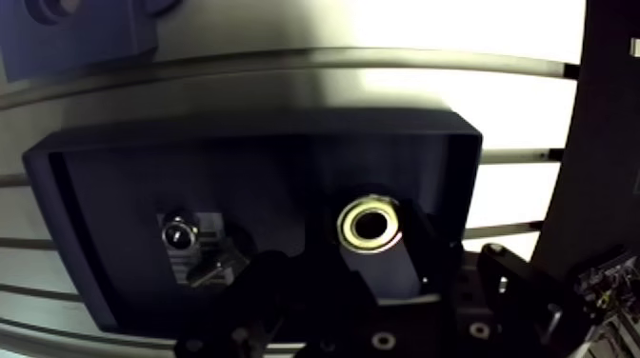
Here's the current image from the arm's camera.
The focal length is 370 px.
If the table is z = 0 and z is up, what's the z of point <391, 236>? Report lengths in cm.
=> 1.7
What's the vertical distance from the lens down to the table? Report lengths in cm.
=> 15.9
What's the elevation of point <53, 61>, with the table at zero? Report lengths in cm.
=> 2.6
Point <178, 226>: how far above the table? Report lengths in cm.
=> 1.7
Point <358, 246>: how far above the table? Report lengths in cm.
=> 1.7
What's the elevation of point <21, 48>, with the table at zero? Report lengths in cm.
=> 2.5
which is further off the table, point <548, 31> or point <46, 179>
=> point <46, 179>
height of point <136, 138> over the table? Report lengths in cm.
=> 2.7
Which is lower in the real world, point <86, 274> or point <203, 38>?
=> point <203, 38>
